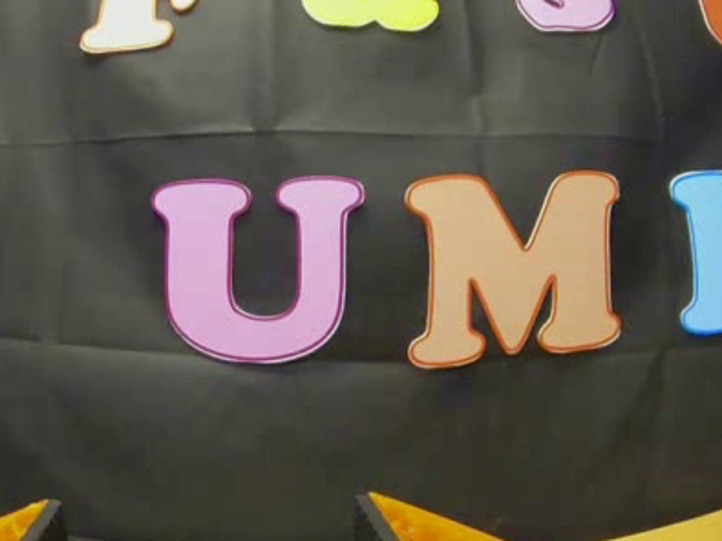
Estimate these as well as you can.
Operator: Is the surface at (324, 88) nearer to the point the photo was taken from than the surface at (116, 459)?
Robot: Nope
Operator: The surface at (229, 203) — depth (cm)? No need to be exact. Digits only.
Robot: 82
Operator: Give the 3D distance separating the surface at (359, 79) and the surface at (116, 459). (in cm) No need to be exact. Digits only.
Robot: 75
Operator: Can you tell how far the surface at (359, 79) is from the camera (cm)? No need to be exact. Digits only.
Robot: 86
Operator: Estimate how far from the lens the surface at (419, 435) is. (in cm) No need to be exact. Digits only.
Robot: 78
